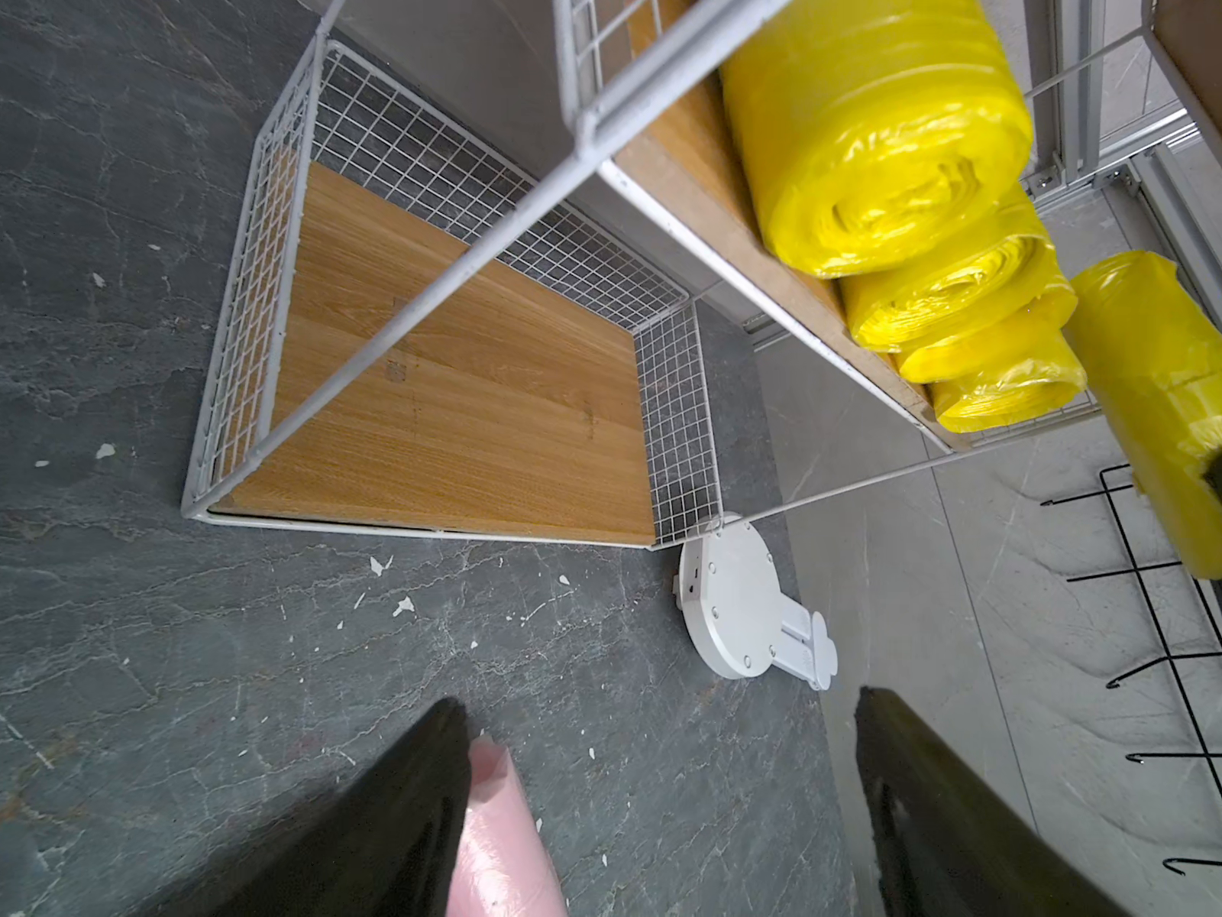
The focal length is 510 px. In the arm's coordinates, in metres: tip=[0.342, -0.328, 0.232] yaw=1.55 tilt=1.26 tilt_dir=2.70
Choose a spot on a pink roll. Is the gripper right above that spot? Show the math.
Pink roll: at (502, 849)
Spot straight below the gripper: (249, 769)
Offset right in the image ≈ 0.097 m
Offset up in the image ≈ -0.027 m
Image right, in the arm's axes = (cos(yaw), sin(yaw)) = (cos(1.55), sin(1.55)) = (0.021, 1.000)
Image up, in the arm's axes = (-sin(yaw), cos(yaw)) = (-1.000, 0.021)
Move = offset right × image right + offset up × image up = 0.097 × (0.021, 1.000) + (-0.027) × (-1.000, 0.021) = (0.029, 0.096) m
Goal = tip + move = (0.342, -0.328) + (0.029, 0.096) = (0.371, -0.232) m
Length of the move = √(0.029² + 0.096²) = 0.100 m
Lined up (within 0.02 m)? 0.100 ≥ 0.02, so no
